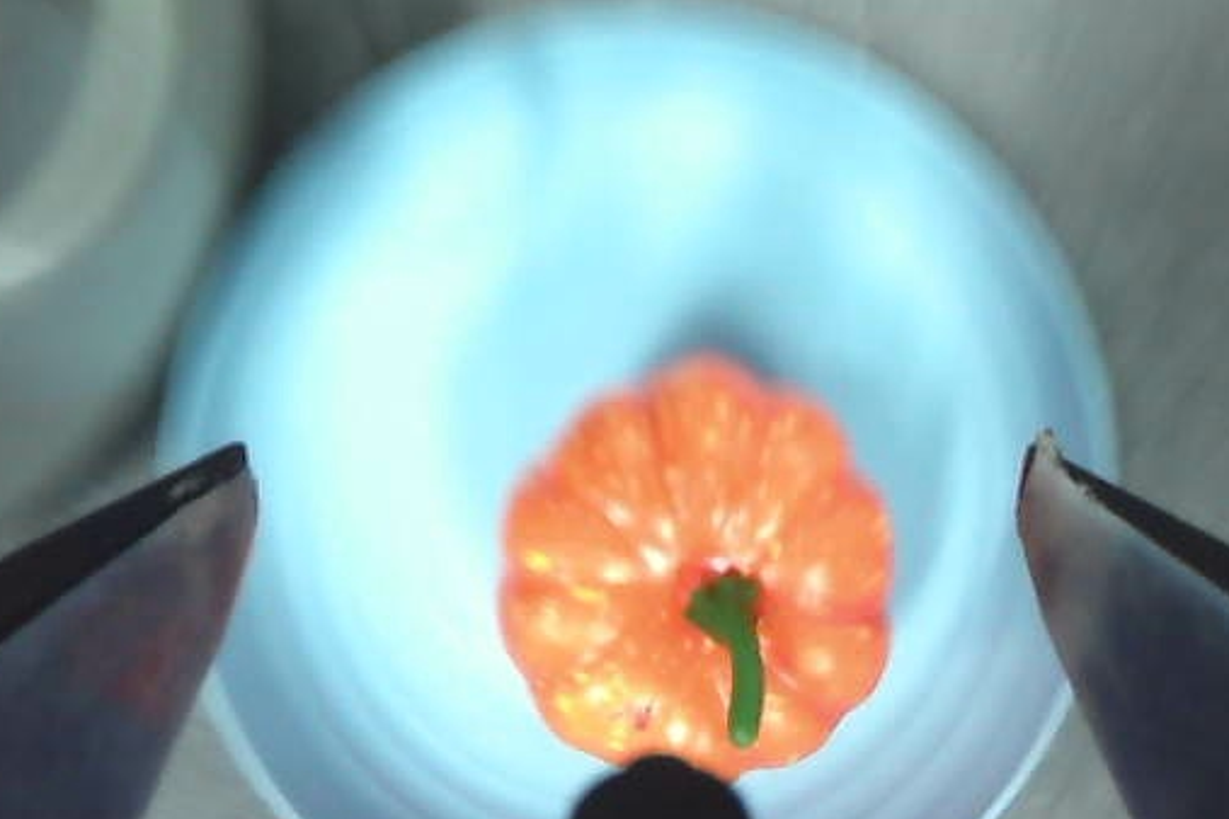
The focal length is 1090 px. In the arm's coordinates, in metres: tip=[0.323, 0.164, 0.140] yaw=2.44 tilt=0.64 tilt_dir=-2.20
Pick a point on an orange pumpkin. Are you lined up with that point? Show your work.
Orange pumpkin: at (696, 587)
Going straight down, the gripper lands at: (656, 502)
Error right in the image: about 0.008 m
Error up in the image: about -0.014 m
Image right, in the arm's axes = (cos(yaw), sin(yaw)) = (cos(2.44), sin(2.44)) = (-0.764, 0.645)
Image up, in the arm's axes = (-sin(yaw), cos(yaw)) = (-0.645, -0.764)
Move = error right * image right + error up * image up = 0.008 * (-0.764, 0.645) + (-0.014) * (-0.645, -0.764) = (0.003, 0.016) m
Target = tip + move = (0.323, 0.164) + (0.003, 0.016) = (0.326, 0.180) m
Distance to move = sqrt(0.003^2 + 0.016^2) = 0.016 m
Lined up (within 0.02 m)? 0.016 < 0.02, so yes
